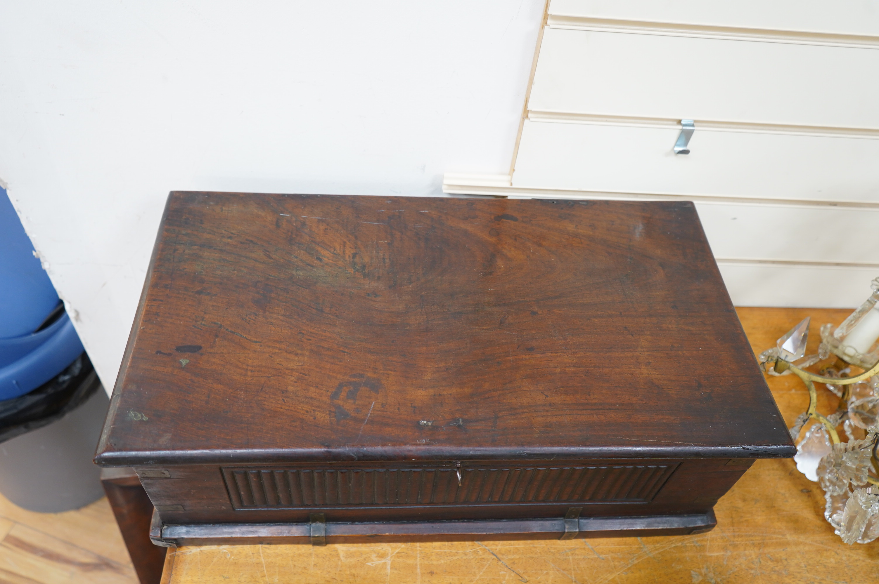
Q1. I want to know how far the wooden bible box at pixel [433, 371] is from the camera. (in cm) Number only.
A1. 70.4

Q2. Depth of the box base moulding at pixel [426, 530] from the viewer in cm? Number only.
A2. 77.4

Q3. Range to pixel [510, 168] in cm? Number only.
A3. 87.7

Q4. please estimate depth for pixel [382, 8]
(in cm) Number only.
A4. 74.8

